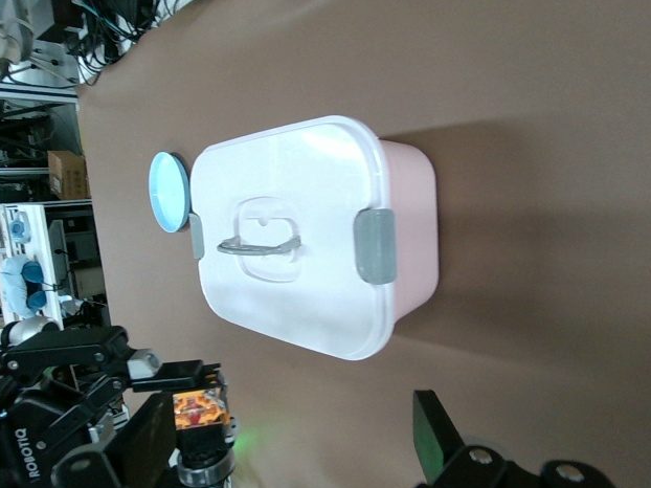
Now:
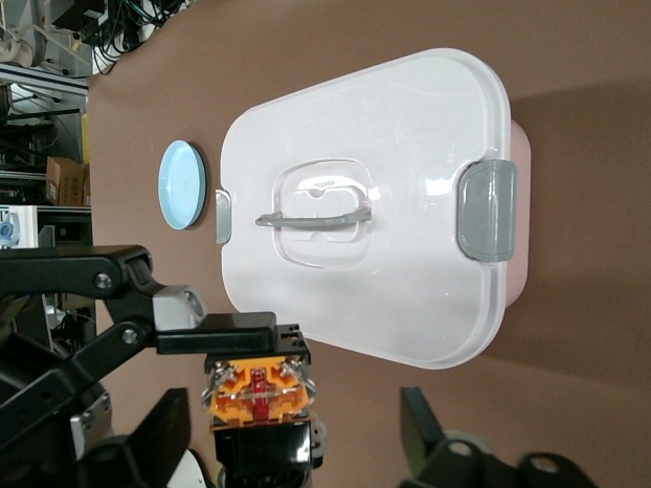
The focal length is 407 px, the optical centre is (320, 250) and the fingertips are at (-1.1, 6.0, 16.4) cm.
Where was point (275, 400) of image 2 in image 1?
[202, 412]
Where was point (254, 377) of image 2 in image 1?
[188, 401]
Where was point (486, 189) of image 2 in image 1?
[371, 231]
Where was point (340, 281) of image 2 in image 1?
[285, 293]
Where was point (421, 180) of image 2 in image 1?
[330, 220]
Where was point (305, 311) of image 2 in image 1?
[263, 316]
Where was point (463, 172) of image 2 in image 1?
[356, 216]
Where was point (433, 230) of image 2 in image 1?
[341, 258]
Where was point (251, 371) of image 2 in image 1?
[186, 398]
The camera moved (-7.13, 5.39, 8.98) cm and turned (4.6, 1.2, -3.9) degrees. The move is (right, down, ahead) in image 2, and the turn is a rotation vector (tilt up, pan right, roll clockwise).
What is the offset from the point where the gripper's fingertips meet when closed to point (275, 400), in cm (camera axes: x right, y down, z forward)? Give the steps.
Match in image 1: (202, 412)
Lens distortion: small
Corrected for the turn = (202, 412) rotated by (-4.6, -1.2, 3.9) degrees = (176, 443)
Parallax in x = 176 − 275 = -99 px
Pixels from centre = 176 − 320 = -144 px
Depth = (focal length × move right − pixels from centre × move ahead) ÷ parallax = (407 × (-7.13) − (-144) × 8.98) ÷ (-99) = (-2901.91 − (-1293.12)) ÷ (-99) = -1608.79 ÷ (-99) = 16.3 cm
Right of the camera = (x − centre x) × depth ÷ focal length = (275 − 320) × 16.3 ÷ 407 = -1.8 cm
Down from the camera = (y − centre y) × depth ÷ focal length = (400 − 250) × 16.3 ÷ 407 = 6.0 cm
From the fingertips = (right, down, depth) − fingertips = (-1.8, 6.0, 16.3) − (-1.1, 6.0, 16.4) = (-0.7, 0.0, -0.1) cm
If I closed now, would that point be between the fingertips? yes
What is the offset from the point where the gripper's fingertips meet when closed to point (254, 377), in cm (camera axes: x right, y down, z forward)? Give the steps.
Match in image 1: (188, 401)
Lens distortion: small
Corrected for the turn = (188, 401) rotated by (-4.6, -1.2, 3.9) degrees = (162, 431)
Parallax in x = 162 − 254 = -92 px
Pixels from centre = 162 − 320 = -158 px
Depth = (focal length × move right − pixels from centre × move ahead) ÷ parallax = (407 × (-7.13) − (-158) × 8.98) ÷ (-92) = (-2901.91 − (-1418.84)) ÷ (-92) = -1483.07 ÷ (-92) = 16.1 cm
Right of the camera = (x − centre x) × depth ÷ focal length = (254 − 320) × 16.1 ÷ 407 = -2.6 cm
Down from the camera = (y − centre y) × depth ÷ focal length = (377 − 250) × 16.1 ÷ 407 = 5.0 cm
From the fingertips = (right, down, depth) − fingertips = (-2.6, 5.0, 16.1) − (-1.1, 6.0, 16.4) = (-1.5, -1.0, -0.3) cm
If I closed now, would that point be between the fingertips? yes
